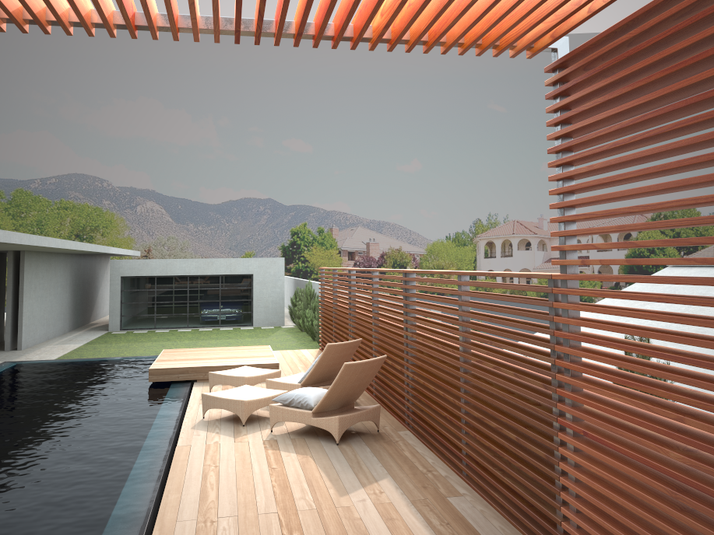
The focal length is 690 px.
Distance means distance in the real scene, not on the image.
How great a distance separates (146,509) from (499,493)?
2.64m

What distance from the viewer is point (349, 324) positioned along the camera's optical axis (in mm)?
11485

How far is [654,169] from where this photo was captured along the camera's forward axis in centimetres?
313

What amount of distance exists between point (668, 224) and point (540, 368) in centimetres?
163

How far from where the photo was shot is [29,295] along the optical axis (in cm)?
2174

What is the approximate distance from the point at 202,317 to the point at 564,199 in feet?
82.9

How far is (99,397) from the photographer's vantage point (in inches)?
392

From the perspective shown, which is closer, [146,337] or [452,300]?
[452,300]

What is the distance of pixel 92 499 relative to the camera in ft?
18.7

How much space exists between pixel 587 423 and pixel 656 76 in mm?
2021

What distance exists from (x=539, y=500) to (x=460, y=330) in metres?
1.74

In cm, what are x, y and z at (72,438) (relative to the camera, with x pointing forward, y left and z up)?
(767, 304, -182)

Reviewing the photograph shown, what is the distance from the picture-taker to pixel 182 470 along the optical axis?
639cm

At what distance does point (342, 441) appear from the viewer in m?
7.27

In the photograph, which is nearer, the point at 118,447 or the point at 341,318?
the point at 118,447

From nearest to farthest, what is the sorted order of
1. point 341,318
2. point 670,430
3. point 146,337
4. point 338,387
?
1. point 670,430
2. point 338,387
3. point 341,318
4. point 146,337

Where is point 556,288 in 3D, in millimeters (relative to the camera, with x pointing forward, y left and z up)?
(4140, -1198, -127)

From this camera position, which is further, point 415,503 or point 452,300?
point 452,300

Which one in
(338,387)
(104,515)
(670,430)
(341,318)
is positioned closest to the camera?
(670,430)

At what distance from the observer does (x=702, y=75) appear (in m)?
2.77

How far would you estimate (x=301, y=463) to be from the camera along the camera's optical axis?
257 inches

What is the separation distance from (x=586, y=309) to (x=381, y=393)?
542 cm

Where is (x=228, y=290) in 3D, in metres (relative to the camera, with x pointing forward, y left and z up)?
(28.28, 5.21, -0.91)
